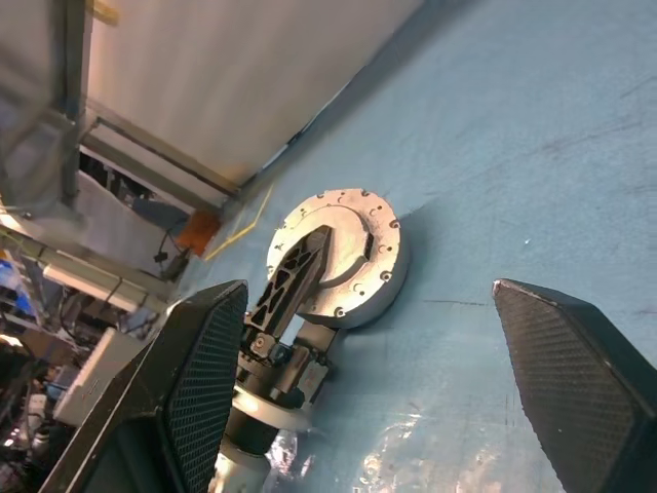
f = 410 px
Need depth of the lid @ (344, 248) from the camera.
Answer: 26.2 centimetres
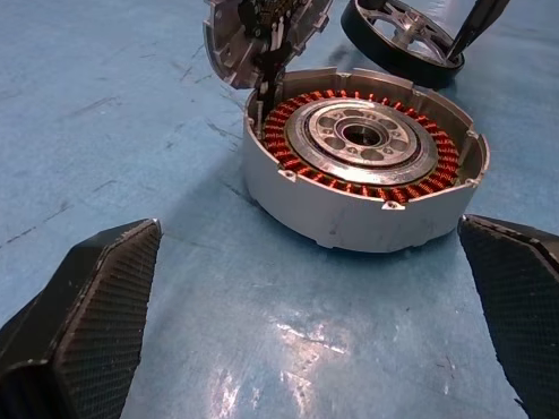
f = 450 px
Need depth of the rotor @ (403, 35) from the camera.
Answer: 26.9 centimetres
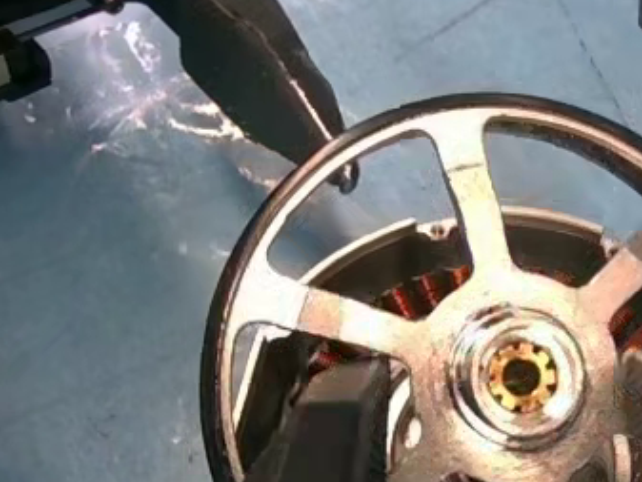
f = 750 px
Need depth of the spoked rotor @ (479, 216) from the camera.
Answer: 11.0 centimetres
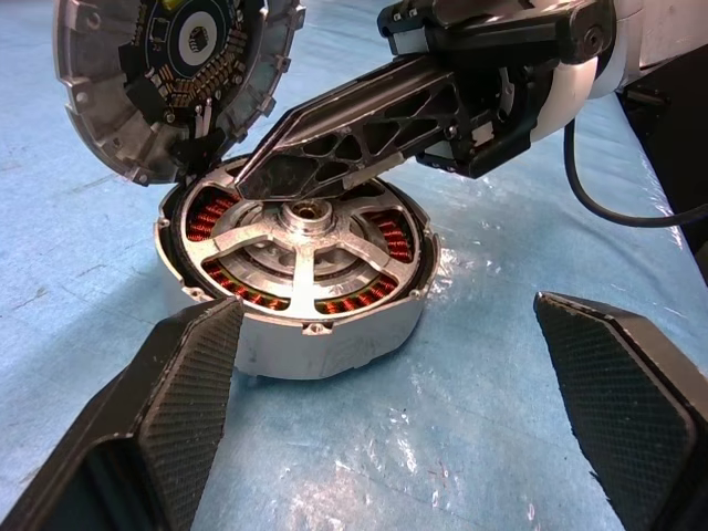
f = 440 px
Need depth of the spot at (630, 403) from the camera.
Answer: 7.0 centimetres
